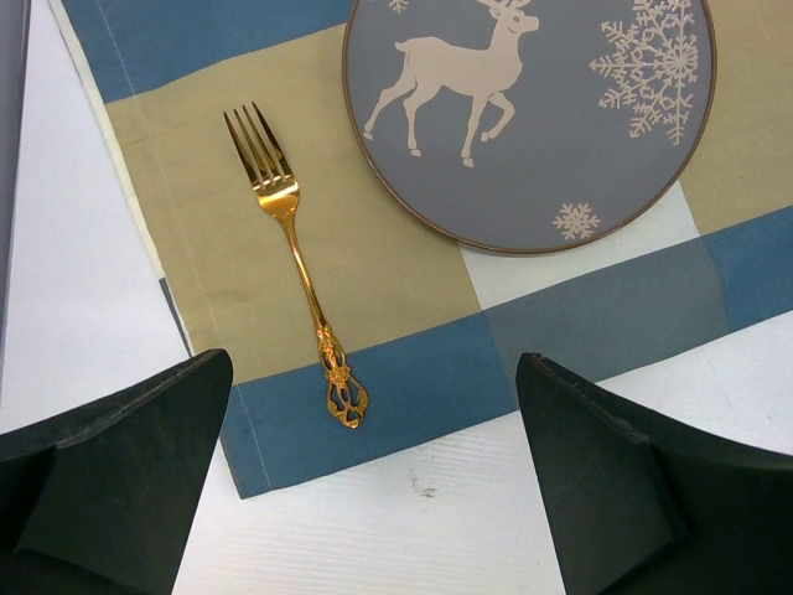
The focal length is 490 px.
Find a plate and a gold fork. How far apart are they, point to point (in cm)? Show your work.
Plate: pixel (527, 124), depth ≈ 28.9 cm
Gold fork: pixel (274, 182), depth ≈ 29.8 cm
Offset in the image plane ≈ 15.7 cm
Depth offset = 29.8 - 28.9 = 0.9 cm
Distance = √(offset in the image plane² + depth offset²) = √(15.7² + 0.9²) = 15.7 cm
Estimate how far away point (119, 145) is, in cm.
30.2
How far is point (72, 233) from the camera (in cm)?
30.9
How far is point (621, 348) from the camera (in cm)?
29.4
